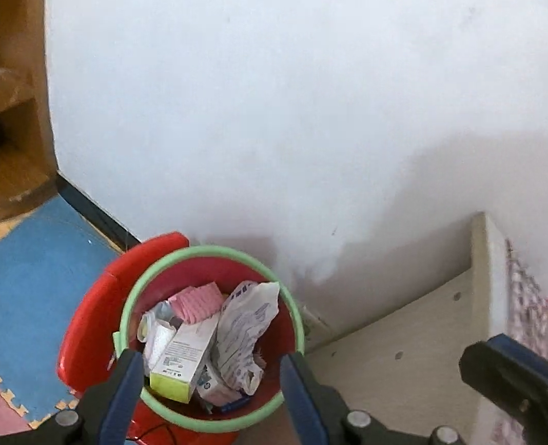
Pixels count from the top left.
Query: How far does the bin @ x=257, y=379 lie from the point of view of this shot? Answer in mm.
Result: 362 mm
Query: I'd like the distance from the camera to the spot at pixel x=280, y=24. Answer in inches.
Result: 13 in
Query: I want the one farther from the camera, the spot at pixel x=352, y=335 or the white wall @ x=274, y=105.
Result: The spot at pixel x=352, y=335
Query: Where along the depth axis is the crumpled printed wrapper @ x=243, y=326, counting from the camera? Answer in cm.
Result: 39 cm
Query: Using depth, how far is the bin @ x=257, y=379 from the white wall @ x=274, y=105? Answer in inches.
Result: 14 in
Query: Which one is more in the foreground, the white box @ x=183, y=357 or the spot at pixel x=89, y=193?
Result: The white box @ x=183, y=357
